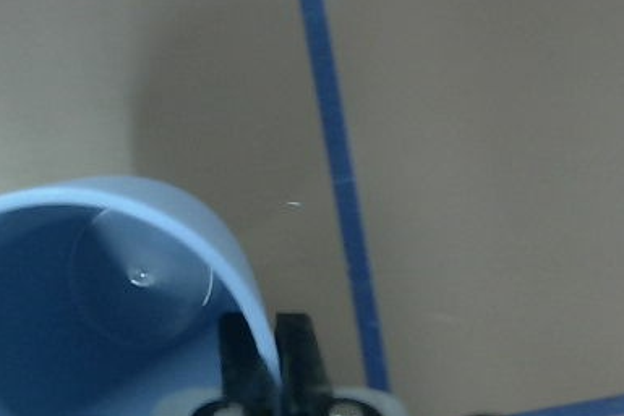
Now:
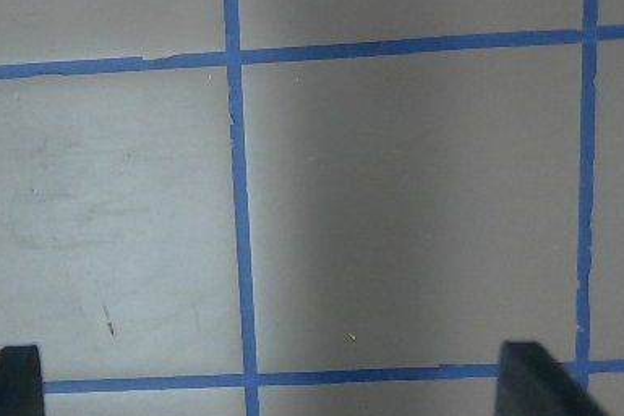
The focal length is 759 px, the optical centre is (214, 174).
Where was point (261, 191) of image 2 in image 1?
out of view
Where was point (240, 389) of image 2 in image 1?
out of view
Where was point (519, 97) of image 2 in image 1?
out of view
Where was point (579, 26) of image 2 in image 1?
out of view
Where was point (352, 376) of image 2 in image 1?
out of view
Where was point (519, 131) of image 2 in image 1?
out of view
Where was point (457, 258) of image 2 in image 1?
out of view
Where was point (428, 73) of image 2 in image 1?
out of view
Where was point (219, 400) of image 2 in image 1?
out of view
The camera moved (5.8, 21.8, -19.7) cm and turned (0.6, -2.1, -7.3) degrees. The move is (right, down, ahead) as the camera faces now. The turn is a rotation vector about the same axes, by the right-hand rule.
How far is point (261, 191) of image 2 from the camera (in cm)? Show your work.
In image 1: out of view, so can't triangulate
Estimated depth ≈ 55.2 cm
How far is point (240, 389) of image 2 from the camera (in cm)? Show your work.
In image 1: out of view, so can't triangulate
Estimated depth ≈ 57.9 cm
